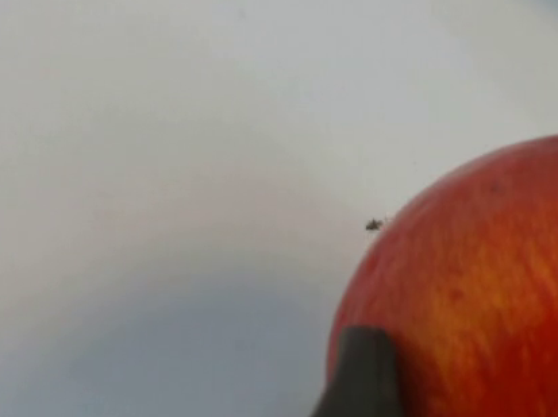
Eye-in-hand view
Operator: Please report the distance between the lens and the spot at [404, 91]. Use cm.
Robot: Around 21.3 cm
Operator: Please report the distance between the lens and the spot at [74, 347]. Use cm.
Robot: Around 23.2 cm
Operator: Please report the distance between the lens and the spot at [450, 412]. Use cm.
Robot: Around 10.3 cm
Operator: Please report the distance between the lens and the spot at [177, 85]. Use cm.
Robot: Around 21.9 cm
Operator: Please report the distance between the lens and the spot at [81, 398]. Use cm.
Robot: Around 23.4 cm
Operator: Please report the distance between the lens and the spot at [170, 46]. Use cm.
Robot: Around 21.7 cm
